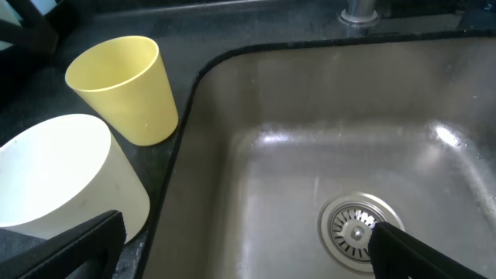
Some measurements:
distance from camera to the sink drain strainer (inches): 15
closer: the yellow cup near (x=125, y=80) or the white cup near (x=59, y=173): white cup
